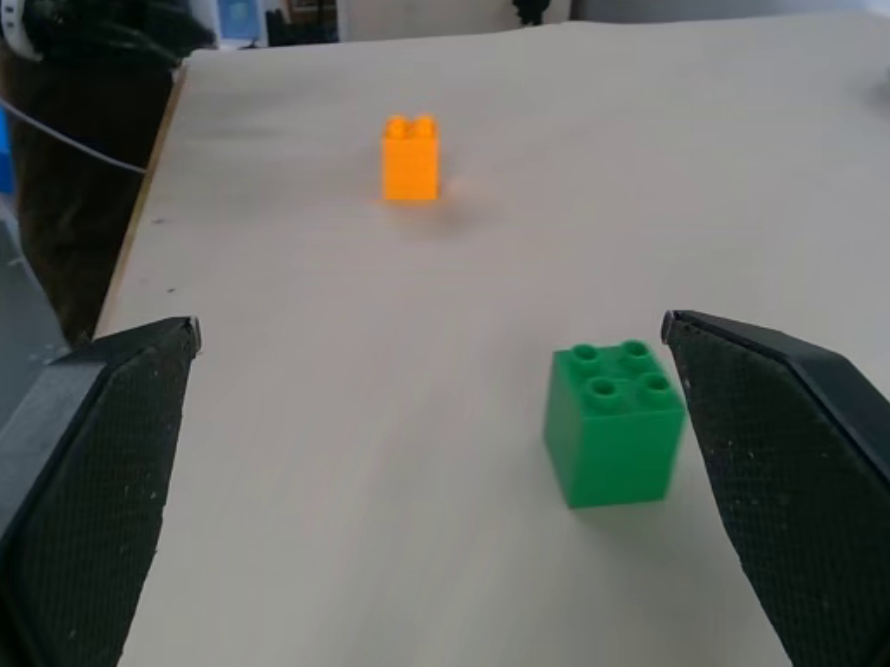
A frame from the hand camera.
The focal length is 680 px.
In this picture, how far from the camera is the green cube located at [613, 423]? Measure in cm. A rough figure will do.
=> Roughly 20 cm from the viewpoint.
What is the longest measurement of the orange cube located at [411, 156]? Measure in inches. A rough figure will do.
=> around 2 in
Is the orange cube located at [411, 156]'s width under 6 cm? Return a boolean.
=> True
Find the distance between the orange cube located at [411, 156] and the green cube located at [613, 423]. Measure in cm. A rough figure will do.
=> It's about 22 cm.
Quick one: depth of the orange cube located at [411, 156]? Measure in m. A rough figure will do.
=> I'd say 0.38 m.
